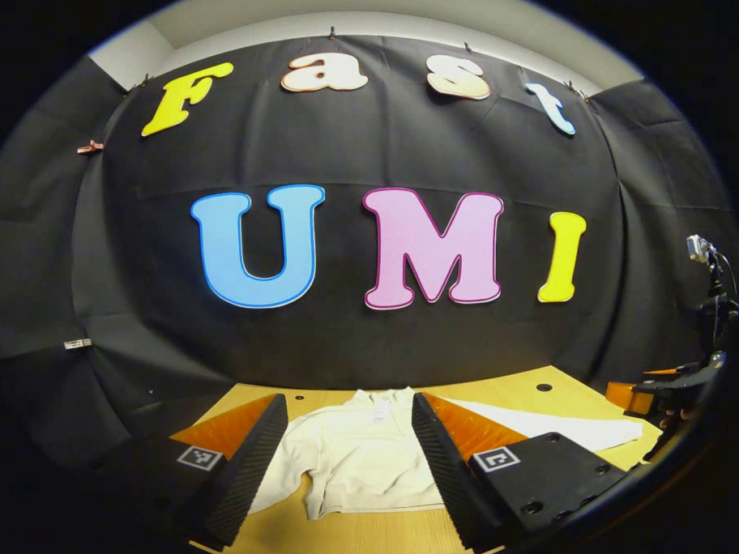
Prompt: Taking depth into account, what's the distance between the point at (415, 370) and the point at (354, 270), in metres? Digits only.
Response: 0.369

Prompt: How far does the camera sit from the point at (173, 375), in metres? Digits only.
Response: 0.595

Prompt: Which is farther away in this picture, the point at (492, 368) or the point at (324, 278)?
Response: point at (492, 368)

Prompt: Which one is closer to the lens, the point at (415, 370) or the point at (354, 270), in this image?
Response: point at (354, 270)

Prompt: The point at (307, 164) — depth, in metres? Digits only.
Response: 0.543

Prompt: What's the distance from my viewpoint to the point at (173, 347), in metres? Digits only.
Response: 0.607

